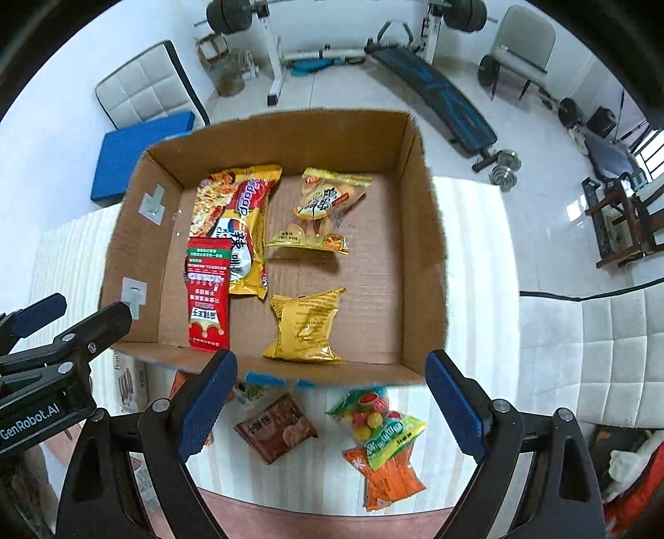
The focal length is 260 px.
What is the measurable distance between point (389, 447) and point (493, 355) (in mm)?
162

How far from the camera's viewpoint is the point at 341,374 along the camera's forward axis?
0.638ft

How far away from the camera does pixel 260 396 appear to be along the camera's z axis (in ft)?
0.87

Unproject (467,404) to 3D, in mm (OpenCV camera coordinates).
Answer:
(45, 41, 69)

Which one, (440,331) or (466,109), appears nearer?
(440,331)

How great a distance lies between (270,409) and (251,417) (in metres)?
0.03

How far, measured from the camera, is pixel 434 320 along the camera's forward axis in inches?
7.13

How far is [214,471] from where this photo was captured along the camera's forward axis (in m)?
0.25

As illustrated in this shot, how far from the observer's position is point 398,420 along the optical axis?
0.23m

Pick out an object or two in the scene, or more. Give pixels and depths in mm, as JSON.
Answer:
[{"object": "yellow noodle pack", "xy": [240, 220], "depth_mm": 265}, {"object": "red sachet", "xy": [207, 299], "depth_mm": 260}, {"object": "gold pouch", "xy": [305, 328], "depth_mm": 236}, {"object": "green candy bag", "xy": [379, 427], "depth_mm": 230}, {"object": "orange pack", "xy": [389, 485], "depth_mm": 217}, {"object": "open cardboard box", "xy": [423, 265], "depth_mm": 212}]

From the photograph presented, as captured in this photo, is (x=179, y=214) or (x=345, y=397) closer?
(x=345, y=397)

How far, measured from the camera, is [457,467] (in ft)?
0.75

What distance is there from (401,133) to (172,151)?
27.4 centimetres

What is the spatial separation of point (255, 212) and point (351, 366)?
0.623 ft

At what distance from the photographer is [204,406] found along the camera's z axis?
0.242 ft

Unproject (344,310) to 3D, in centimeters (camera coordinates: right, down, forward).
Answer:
(1.5, 3.1, 27.3)

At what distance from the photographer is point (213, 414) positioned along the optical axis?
0.08 m

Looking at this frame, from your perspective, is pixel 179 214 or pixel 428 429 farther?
pixel 179 214
